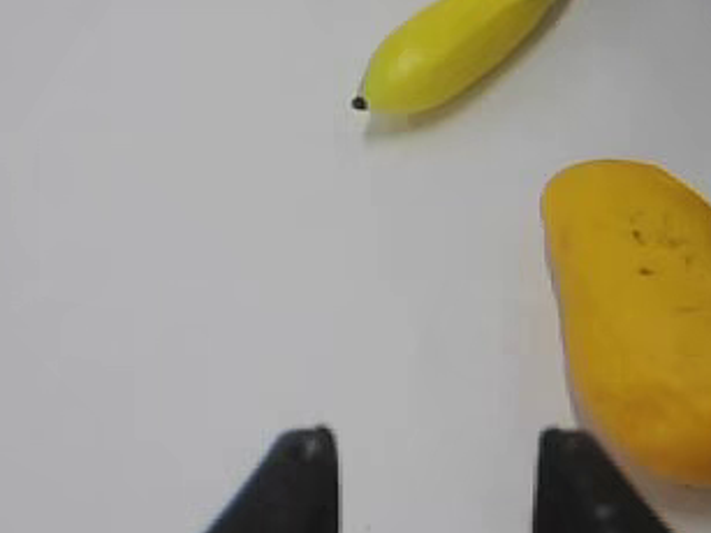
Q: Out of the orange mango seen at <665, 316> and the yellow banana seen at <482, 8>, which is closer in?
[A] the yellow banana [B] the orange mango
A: B
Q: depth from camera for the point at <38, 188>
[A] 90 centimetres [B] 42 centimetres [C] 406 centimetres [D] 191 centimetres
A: B
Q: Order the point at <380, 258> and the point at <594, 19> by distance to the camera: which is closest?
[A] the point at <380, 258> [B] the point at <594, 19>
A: A
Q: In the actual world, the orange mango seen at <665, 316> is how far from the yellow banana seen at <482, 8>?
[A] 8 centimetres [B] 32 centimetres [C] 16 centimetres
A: C
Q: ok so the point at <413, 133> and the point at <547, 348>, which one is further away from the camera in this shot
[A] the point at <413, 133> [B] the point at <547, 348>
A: A
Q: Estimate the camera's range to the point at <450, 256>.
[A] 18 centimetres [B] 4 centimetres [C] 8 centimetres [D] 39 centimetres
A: D
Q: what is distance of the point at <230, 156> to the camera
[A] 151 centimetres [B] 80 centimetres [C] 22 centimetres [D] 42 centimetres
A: D
